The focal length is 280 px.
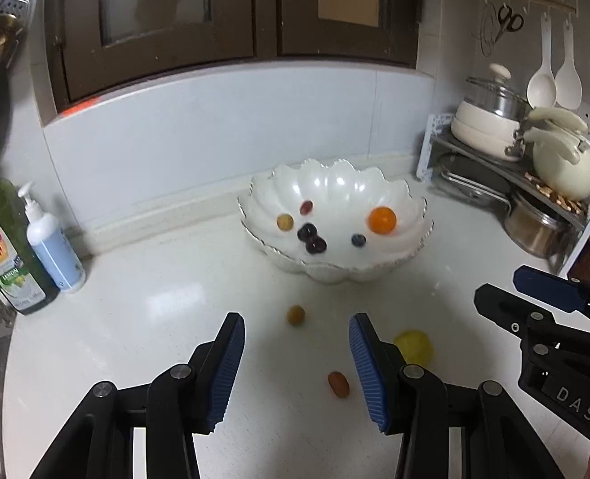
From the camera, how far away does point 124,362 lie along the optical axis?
0.845ft

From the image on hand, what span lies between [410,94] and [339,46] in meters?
0.183

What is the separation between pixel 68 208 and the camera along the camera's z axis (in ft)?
1.140

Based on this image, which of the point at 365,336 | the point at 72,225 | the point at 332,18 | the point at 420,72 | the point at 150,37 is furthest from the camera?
the point at 420,72

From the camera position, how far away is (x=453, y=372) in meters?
0.248

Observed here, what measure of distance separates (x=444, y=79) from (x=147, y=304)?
0.747 m

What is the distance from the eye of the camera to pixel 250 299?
1.111 ft

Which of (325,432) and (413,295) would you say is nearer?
(325,432)

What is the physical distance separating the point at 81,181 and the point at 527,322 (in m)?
0.528

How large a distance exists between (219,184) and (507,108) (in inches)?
21.88

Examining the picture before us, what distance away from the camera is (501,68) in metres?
0.344

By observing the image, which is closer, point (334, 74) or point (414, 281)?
point (414, 281)

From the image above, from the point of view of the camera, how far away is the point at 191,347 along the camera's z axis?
0.282m

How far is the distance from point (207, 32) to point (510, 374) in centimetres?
66.2

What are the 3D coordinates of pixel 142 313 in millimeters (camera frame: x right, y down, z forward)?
(-201, 96, 315)

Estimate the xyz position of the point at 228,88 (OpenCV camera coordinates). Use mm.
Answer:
(-101, -230, 366)

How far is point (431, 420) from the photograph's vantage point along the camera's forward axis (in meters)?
0.051

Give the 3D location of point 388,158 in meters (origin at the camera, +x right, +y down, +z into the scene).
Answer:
(0.209, -0.182, 0.577)

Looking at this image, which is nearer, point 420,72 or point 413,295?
point 413,295

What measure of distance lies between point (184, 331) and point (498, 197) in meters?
0.579

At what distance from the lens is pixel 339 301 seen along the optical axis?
1.100 feet

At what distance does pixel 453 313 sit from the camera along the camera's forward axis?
31.1 cm

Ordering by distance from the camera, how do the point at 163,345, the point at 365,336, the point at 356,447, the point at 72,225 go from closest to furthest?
the point at 365,336, the point at 356,447, the point at 163,345, the point at 72,225
